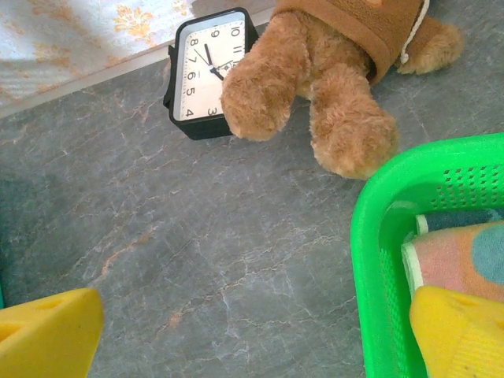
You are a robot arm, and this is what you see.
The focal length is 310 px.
Q1. Would an arrow drawn from the gripper pointing toward the teddy bear @ (331, 87) aim to the right or left?
A1. right

Q2. If the robot shifts sideways to the camera's left, does it go away from or toward the teddy bear @ (331, 87)?
A2. away from

Q3. If the arm reached for the image centre instead of the folded towel @ (465, 256), which way would it need to shift to reach the folded towel @ (465, 256), right or left?
A3. right

Q4. Would shifting the gripper to the left, as the camera sees it, shrink its sideways misalignment with the clock @ (206, 71)?
A4. yes

